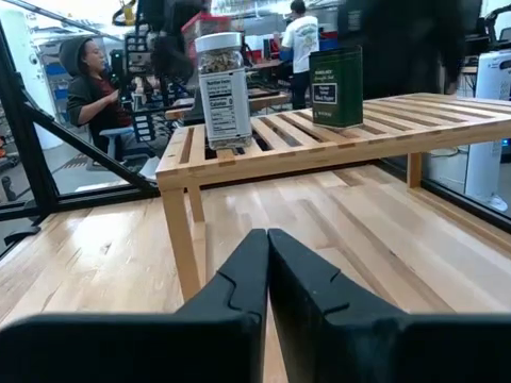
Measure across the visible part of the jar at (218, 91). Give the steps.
Real span ≈ 4.5 cm
Edge pixels: (201, 93), (246, 88)
Span in the image = sqrt((246 - 201)^2 + (93 - 88)^2) = 45 px
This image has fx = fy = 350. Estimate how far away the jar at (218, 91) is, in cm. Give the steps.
Depth = focal length * real span / span in the image = 350 * 4.5 / 45 = 35.0 cm
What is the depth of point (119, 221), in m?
0.655
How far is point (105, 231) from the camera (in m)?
0.620
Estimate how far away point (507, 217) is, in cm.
45.5
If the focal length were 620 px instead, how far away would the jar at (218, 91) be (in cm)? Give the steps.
Depth = focal length * real span / span in the image = 620 * 4.5 / 45 = 62.0 cm
